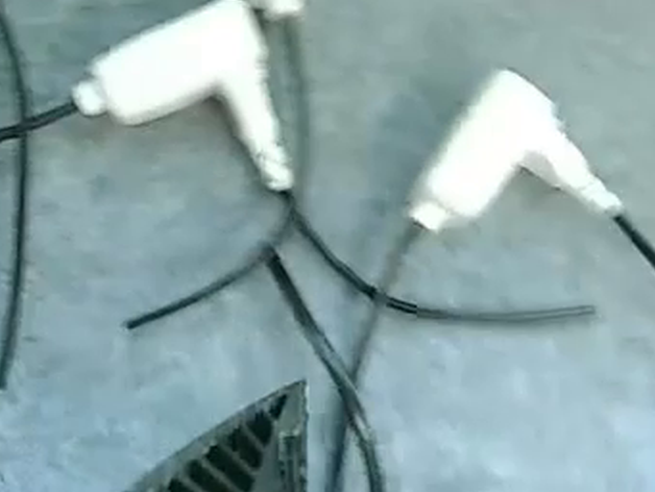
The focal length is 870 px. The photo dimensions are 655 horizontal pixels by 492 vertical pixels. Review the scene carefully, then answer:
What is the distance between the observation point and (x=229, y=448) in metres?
0.113

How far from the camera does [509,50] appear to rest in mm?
312

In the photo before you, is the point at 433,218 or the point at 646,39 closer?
the point at 433,218

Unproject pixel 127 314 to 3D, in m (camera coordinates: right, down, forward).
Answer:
(-0.065, 0.022, 0.284)

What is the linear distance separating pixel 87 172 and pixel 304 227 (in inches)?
2.88

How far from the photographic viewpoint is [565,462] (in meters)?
0.297

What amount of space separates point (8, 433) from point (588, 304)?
0.199 m

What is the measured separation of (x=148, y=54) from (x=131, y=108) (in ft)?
0.056

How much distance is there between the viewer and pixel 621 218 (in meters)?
0.308

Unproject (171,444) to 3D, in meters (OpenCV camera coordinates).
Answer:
(-0.051, 0.065, 0.281)

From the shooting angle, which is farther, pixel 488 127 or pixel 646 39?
pixel 646 39

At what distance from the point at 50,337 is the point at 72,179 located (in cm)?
5.2

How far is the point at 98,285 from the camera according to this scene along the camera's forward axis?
0.284 meters

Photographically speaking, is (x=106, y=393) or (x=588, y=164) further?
(x=588, y=164)

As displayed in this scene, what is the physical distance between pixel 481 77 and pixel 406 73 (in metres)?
0.027

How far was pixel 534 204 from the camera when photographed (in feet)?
1.006

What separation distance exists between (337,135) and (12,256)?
11.3 centimetres

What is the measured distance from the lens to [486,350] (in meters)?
0.298

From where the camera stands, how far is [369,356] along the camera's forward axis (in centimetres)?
29.3

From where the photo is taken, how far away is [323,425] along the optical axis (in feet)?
0.945

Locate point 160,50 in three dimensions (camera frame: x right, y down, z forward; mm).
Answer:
(-50, -59, 268)
